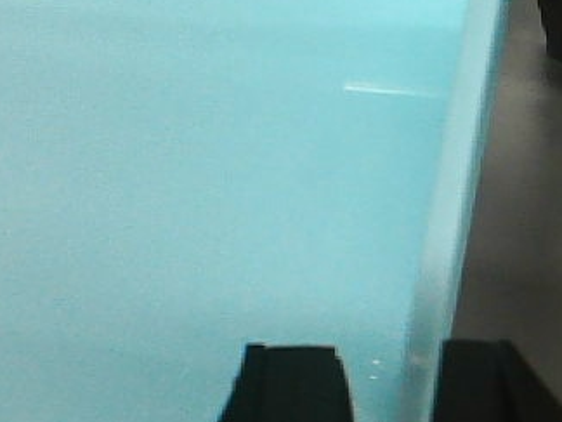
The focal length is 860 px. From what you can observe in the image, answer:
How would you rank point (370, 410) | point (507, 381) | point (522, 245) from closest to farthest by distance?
1. point (507, 381)
2. point (370, 410)
3. point (522, 245)

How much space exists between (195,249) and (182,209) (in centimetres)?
1.1

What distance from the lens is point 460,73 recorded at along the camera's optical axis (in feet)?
0.450

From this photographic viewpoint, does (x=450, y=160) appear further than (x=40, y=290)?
No

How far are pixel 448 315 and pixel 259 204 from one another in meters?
0.115

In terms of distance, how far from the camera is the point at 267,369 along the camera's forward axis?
0.348 ft

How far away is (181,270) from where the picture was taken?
225mm

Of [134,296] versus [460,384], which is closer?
[460,384]

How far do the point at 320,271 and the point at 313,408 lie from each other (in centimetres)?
12.9

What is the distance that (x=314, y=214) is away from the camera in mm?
229

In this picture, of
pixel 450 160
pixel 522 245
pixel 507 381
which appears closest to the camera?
pixel 507 381

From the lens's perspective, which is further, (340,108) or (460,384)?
(340,108)

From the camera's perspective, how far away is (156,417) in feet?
0.699

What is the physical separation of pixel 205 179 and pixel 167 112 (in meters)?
0.021

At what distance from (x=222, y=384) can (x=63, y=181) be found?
6.7 cm

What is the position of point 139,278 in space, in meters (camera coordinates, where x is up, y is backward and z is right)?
(-0.017, -0.225, -0.036)

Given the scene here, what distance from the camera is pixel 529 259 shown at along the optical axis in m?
1.203

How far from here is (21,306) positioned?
23.0cm

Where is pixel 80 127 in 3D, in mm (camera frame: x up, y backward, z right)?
(22, -232, -52)

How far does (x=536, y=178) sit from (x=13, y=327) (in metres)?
1.192

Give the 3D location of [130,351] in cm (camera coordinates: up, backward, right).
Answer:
(-3.4, -21.8, -3.6)

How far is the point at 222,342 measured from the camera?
221 mm

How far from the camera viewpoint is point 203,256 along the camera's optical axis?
8.91 inches
